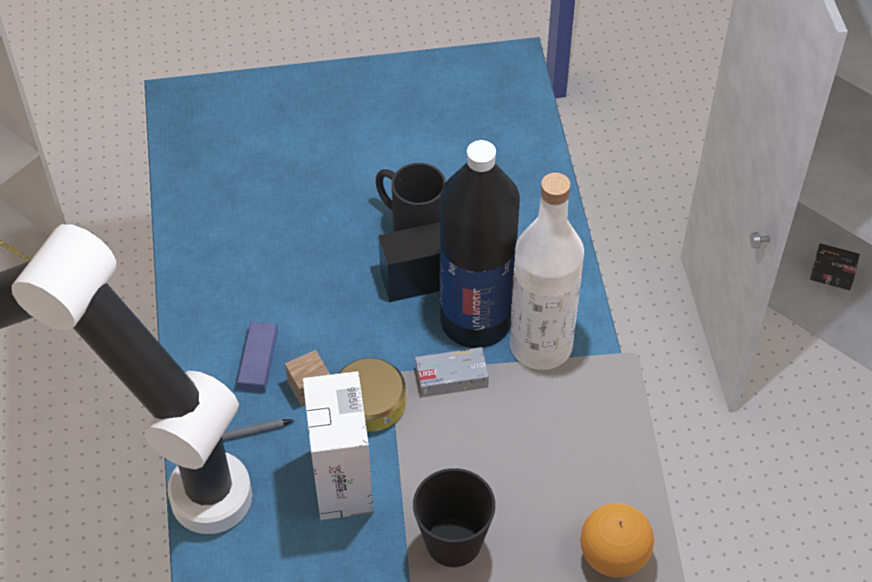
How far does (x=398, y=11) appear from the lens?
3.44 m

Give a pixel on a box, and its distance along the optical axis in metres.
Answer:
(451,371), 1.839 metres

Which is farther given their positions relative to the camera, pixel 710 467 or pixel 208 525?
pixel 710 467

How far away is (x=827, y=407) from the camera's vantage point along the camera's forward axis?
9.345 ft

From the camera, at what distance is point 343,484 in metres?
1.69

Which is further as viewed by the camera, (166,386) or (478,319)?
(478,319)

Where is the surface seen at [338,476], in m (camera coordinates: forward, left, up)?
(1.677, 0.105, -0.198)

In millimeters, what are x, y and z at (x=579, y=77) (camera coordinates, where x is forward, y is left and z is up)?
(3328, -304, 453)

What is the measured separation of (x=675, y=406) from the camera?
9.352 feet

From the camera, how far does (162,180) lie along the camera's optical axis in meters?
2.04

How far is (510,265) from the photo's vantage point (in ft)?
5.84

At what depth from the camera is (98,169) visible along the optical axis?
10.444 feet

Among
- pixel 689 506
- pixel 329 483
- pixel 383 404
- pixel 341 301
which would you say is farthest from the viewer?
pixel 689 506

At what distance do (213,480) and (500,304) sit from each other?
1.285 ft

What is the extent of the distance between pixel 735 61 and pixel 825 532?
0.83 m

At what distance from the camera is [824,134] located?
2.79 meters

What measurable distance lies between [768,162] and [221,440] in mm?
1123

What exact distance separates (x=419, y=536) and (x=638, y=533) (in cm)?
24.6
